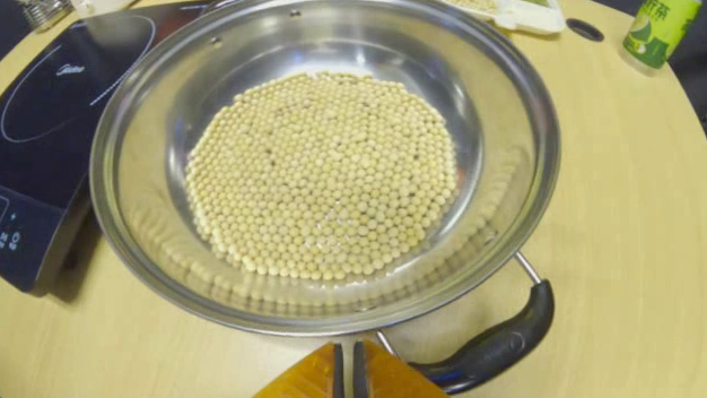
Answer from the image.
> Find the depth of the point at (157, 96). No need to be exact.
approximately 22 centimeters
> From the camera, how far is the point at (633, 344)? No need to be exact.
approximately 18 centimeters
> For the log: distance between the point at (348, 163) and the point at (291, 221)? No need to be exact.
approximately 6 centimeters
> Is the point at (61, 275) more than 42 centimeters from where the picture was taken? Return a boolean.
false
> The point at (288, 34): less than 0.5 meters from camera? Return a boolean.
true
